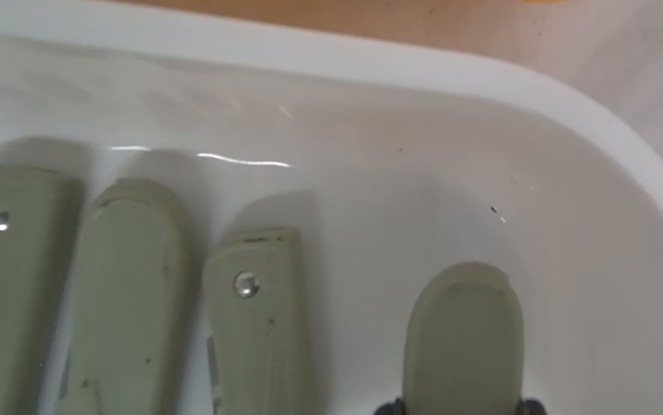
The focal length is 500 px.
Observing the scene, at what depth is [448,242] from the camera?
5.17 inches

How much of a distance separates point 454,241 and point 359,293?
0.089 ft

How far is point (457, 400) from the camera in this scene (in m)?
0.087

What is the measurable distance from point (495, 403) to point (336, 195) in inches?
2.50

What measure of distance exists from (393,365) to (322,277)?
0.091 ft

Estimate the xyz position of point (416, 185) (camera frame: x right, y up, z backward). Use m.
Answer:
(0.023, 0.005, -0.131)

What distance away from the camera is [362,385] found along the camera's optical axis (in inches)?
5.27

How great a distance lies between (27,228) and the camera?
0.130 m

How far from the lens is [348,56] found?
0.073 m

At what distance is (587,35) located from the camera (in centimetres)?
13.1

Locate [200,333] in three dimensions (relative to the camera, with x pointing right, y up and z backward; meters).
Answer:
(-0.028, -0.026, -0.132)

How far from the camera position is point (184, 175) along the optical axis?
0.133 metres

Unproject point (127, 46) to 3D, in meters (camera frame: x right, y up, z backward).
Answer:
(-0.026, 0.021, -0.075)

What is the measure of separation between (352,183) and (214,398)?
56 mm

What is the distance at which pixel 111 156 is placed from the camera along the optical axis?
0.133 m

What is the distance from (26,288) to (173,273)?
0.029 meters

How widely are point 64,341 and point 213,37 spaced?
8.6cm

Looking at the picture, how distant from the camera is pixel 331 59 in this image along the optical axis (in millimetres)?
73
